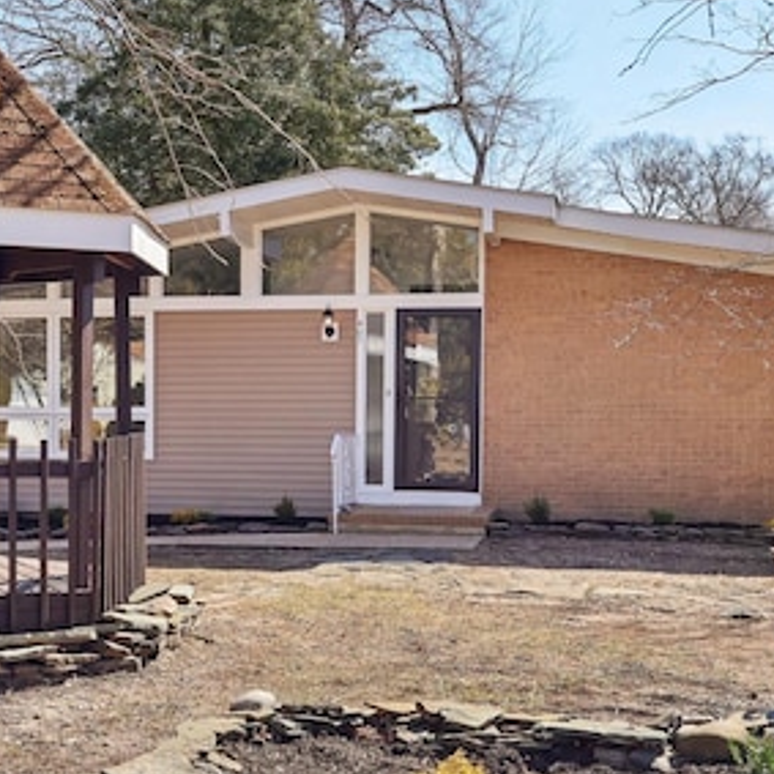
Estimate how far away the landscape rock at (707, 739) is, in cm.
573.8
